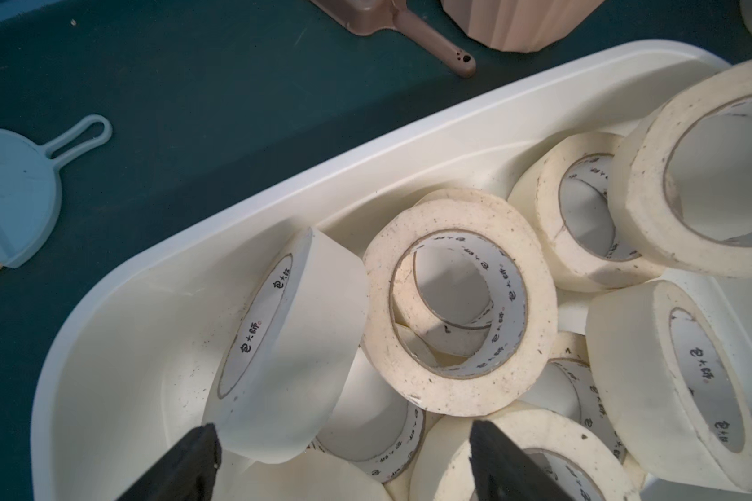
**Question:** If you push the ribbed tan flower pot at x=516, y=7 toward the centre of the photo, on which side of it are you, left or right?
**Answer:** right

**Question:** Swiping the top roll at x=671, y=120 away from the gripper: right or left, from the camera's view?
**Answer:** right

